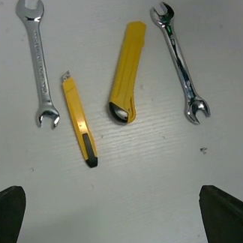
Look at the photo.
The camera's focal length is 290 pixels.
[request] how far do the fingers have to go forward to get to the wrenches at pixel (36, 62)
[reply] 200 mm
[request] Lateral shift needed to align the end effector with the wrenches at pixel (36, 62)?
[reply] left by 87 mm
